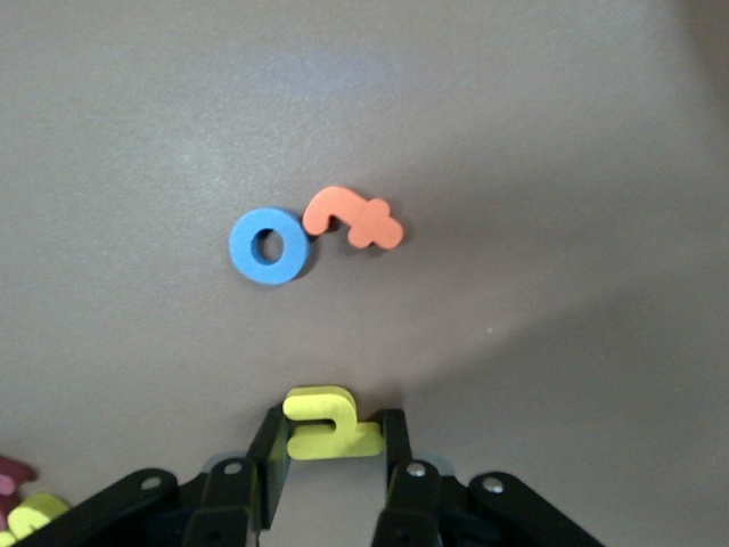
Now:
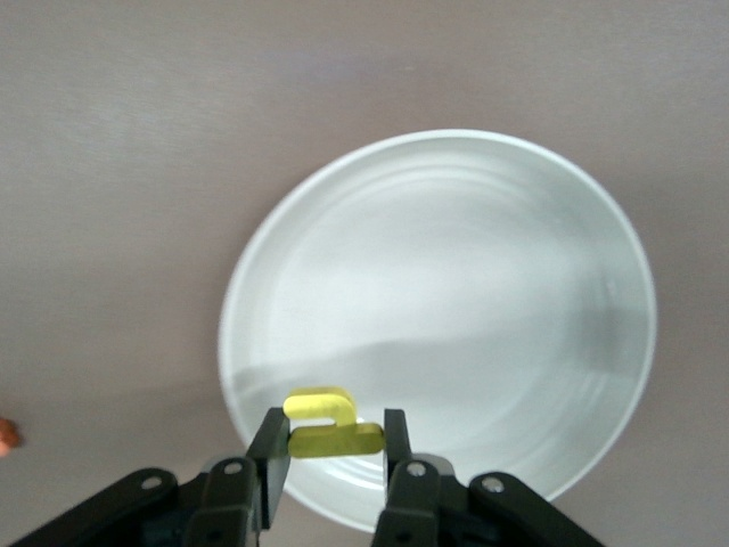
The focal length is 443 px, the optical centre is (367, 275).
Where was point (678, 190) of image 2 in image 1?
out of view
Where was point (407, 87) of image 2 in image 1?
out of view
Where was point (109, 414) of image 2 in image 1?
[535, 152]
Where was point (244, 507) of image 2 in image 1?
on the gripper
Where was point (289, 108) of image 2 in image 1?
out of view
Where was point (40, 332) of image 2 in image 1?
[415, 35]
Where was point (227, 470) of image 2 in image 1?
on the gripper
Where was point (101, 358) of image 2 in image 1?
[512, 52]
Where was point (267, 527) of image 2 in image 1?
on the gripper
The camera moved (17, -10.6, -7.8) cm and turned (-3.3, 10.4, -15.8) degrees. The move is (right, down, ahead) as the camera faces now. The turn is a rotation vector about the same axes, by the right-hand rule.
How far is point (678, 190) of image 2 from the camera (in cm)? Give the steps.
Match in image 1: out of view, so can't triangulate
Depth by eye ≈ 21.6 cm
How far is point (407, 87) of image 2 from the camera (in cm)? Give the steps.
Match in image 1: out of view, so can't triangulate
Depth by eye ≈ 19.6 cm
